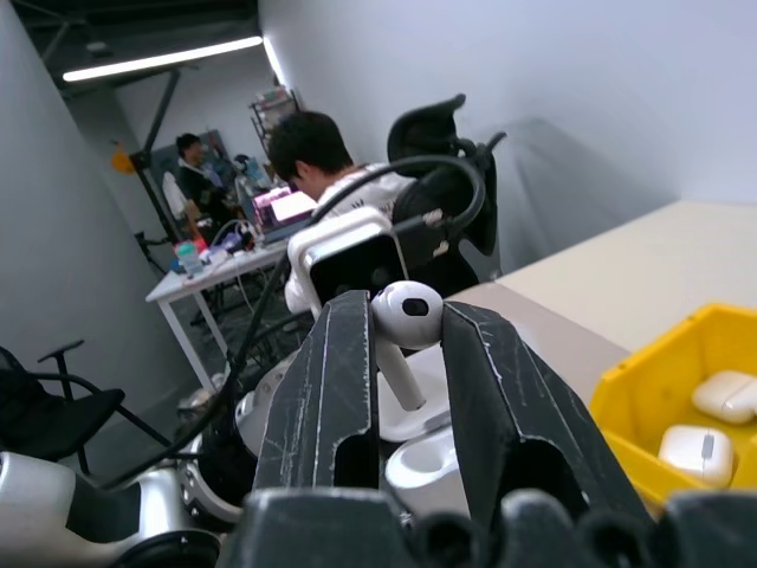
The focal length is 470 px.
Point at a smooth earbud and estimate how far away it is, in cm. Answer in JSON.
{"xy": [408, 307], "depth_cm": 10.0}
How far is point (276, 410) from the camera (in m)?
0.064
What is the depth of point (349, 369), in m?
0.068
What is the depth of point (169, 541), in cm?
28.2
